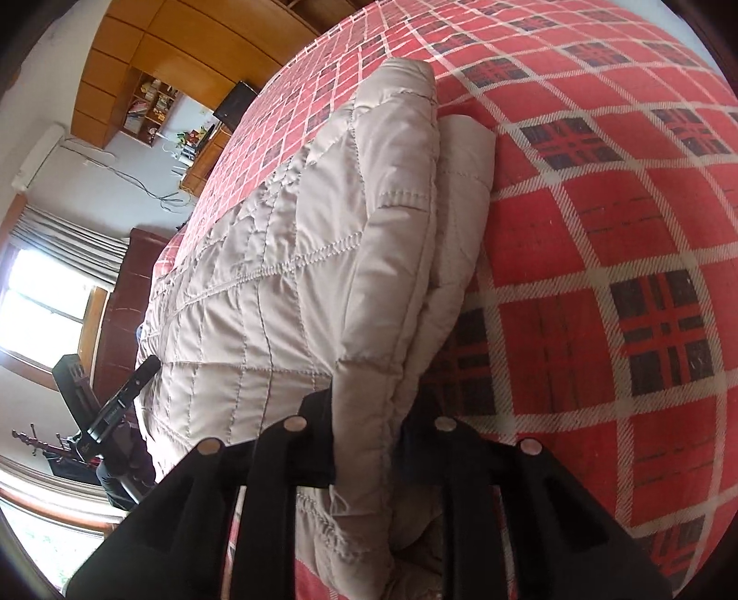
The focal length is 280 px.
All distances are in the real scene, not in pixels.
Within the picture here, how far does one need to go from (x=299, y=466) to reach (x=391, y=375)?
4.1 cm

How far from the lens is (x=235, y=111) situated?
1764 mm

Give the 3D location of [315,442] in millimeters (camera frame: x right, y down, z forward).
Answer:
(-16, 44, 76)

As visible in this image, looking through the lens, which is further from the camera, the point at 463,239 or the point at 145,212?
the point at 145,212

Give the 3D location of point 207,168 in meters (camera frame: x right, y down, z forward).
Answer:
(-1.770, -1.421, 2.466)

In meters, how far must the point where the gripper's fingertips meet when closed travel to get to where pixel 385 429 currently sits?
0.047

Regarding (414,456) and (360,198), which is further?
(360,198)

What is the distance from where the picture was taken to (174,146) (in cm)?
251.7

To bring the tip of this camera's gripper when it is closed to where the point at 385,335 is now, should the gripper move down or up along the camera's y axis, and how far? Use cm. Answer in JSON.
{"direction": "up", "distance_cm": 2.5}

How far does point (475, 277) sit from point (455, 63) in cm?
20.7

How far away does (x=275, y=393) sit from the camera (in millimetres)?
141

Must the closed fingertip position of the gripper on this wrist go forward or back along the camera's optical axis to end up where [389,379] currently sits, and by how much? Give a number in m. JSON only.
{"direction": "back", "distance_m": 0.042}

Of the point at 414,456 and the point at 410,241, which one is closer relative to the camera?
the point at 414,456

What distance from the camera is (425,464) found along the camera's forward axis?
0.068 meters

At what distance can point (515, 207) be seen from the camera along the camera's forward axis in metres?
0.111

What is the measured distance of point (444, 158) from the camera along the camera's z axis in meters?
0.117

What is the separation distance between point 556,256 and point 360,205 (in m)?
0.094

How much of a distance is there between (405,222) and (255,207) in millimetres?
170

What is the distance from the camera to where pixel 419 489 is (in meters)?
0.082

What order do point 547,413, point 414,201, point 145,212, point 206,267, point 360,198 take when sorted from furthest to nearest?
point 145,212
point 206,267
point 360,198
point 414,201
point 547,413

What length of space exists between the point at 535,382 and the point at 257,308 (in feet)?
0.504

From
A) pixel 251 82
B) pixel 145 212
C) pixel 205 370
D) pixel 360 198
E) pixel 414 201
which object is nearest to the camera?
pixel 414 201

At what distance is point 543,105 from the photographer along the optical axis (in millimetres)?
114

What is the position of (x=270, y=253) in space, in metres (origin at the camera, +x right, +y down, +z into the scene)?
(-0.064, -0.030, 0.175)

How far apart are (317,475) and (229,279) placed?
170 millimetres

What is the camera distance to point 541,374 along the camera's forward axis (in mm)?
86

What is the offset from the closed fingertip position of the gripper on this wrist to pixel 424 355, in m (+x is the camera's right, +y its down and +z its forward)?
(0.019, -0.016, -0.031)
